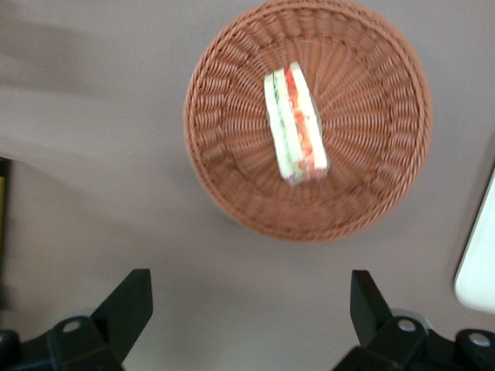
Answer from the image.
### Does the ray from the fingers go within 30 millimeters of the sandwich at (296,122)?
no

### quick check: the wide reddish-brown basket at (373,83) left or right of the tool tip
right

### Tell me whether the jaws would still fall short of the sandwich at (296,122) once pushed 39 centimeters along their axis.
no

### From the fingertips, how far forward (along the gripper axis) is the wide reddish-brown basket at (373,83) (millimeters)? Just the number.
283

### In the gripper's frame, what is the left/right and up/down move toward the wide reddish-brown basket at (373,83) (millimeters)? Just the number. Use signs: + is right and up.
[132, 111]

